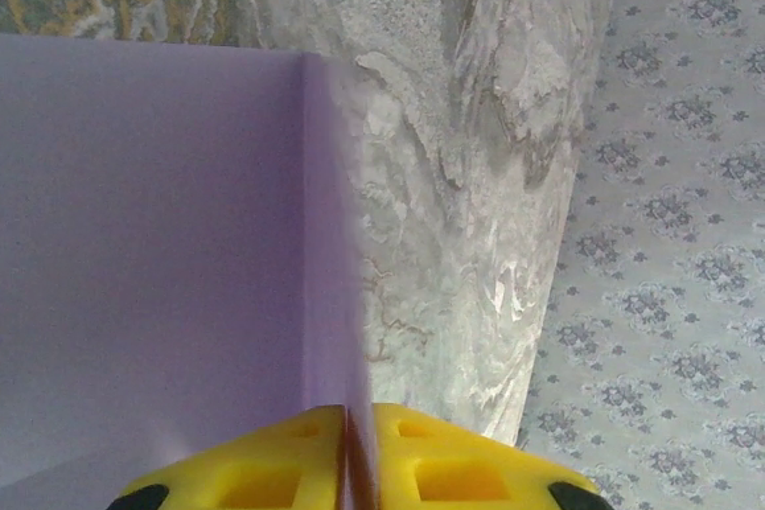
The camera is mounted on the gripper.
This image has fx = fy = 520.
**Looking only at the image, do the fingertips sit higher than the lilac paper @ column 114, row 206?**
No.

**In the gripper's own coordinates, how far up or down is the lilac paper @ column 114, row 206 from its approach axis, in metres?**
For the arm to point straight at the lilac paper @ column 114, row 206, its up/down shift in the tool frame is 0.035 metres up.

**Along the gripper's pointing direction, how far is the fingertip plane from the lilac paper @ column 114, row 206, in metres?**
The remaining forward travel before the fingers are even with the lilac paper @ column 114, row 206 is 0.020 metres.

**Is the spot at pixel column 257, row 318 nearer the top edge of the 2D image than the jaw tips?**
Yes.

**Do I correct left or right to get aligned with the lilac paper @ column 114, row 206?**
With respect to the fingers, the lilac paper @ column 114, row 206 is located on the left.

